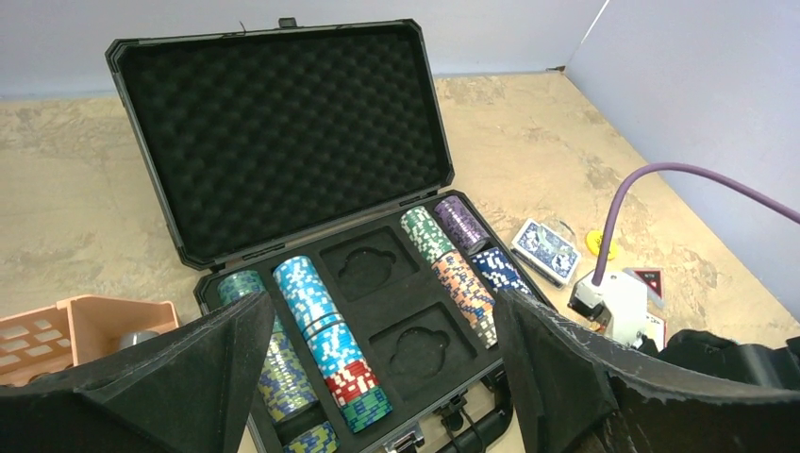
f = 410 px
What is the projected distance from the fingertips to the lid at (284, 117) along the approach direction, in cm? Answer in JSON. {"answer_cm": 29.8}
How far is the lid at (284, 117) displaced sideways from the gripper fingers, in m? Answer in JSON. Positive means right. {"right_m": -0.122}
